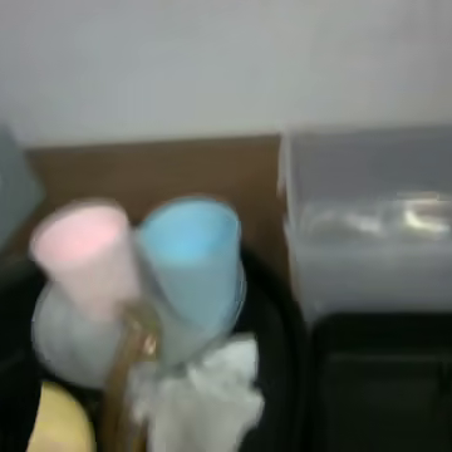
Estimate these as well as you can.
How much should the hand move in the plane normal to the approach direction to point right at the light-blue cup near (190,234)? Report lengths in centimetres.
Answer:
left 3.8 centimetres, then down 8.4 centimetres
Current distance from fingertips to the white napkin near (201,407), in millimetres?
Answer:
181 millimetres
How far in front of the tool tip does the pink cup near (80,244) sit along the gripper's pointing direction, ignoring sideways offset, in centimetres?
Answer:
24.6 centimetres
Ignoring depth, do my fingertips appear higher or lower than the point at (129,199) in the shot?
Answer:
lower
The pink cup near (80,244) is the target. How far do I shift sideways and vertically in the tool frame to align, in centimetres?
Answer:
left 13.5 centimetres, then down 9.3 centimetres
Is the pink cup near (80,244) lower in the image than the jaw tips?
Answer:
no
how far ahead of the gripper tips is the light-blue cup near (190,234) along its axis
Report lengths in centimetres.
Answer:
24.8 centimetres
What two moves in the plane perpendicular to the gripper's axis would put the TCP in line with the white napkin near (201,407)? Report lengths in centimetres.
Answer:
left 2.0 centimetres, then down 14.0 centimetres
